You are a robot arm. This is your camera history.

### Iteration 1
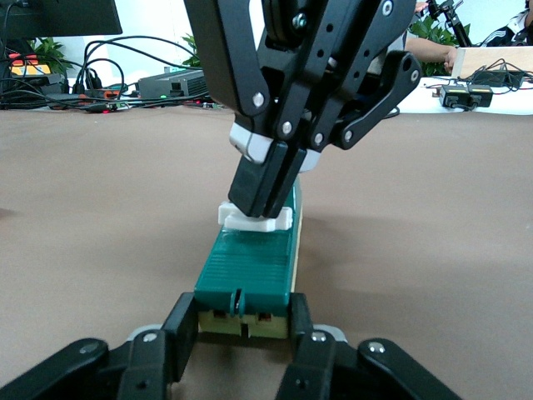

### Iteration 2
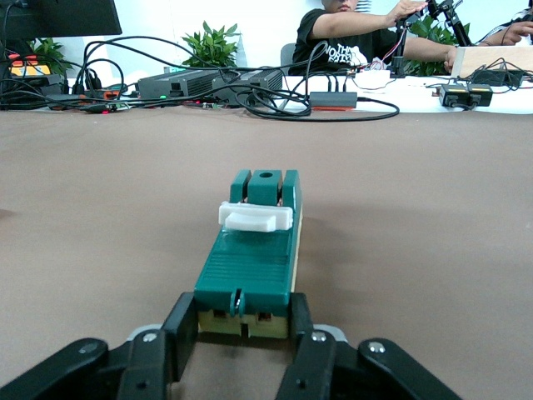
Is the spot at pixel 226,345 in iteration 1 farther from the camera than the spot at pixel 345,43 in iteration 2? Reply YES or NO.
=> NO
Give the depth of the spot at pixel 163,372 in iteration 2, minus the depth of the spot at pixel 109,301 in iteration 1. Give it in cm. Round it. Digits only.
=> -9
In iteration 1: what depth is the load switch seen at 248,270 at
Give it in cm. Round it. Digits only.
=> 16
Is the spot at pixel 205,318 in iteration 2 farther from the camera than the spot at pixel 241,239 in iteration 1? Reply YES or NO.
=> NO
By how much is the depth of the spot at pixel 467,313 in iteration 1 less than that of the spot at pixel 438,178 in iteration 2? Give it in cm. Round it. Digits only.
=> 15
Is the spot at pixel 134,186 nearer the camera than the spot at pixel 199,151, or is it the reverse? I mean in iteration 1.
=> spot at pixel 134,186
